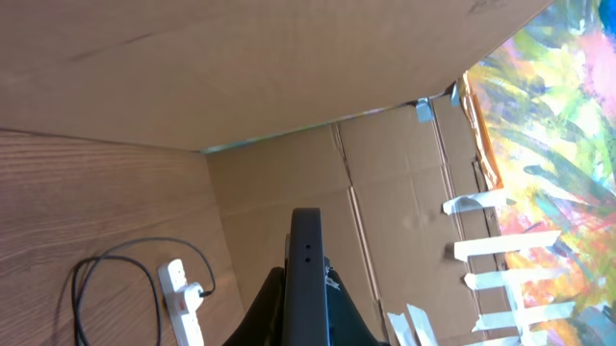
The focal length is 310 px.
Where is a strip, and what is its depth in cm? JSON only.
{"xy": [516, 241], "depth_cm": 95.4}
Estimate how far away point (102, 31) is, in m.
0.25
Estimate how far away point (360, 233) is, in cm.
98.7
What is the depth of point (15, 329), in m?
0.35
